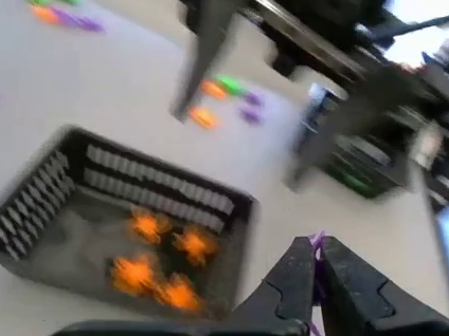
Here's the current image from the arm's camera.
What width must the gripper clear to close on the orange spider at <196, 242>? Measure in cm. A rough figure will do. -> approximately 3 cm
